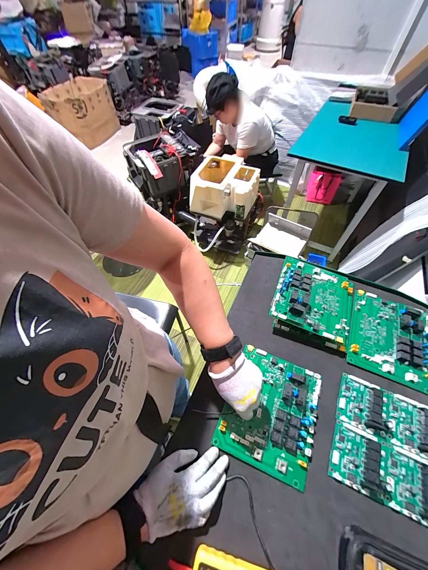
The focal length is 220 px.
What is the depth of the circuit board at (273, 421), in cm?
43.3
